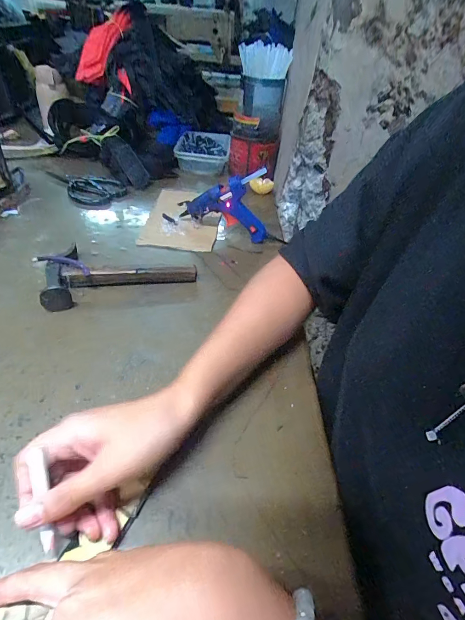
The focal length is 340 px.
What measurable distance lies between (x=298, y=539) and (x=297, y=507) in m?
0.022

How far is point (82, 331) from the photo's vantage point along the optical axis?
38.8 cm

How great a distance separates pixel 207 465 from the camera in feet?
0.943

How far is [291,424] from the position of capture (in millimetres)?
323

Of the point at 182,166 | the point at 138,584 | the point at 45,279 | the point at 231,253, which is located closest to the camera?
the point at 138,584

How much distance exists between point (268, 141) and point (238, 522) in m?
0.691

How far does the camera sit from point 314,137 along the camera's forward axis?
511 millimetres

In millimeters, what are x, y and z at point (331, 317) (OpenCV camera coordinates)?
(95, 7, 325)

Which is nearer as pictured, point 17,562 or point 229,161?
point 17,562

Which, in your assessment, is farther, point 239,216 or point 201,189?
point 201,189

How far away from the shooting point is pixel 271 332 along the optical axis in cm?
31.8

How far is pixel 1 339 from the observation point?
36.8 cm

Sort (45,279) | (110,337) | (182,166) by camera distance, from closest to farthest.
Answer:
(110,337) < (45,279) < (182,166)

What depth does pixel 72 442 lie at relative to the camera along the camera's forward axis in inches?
8.96

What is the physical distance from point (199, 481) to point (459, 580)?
0.579 feet

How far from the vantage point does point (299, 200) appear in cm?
62.2

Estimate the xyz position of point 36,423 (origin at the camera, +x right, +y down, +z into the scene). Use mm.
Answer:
(-173, 100, 300)

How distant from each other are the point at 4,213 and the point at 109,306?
0.965ft

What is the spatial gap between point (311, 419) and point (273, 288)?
133 mm

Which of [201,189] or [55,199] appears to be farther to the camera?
[201,189]

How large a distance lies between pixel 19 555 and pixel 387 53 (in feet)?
2.074

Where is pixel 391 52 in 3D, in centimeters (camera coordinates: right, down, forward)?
(20.3, -32.8, 43.3)

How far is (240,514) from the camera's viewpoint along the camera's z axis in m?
0.262
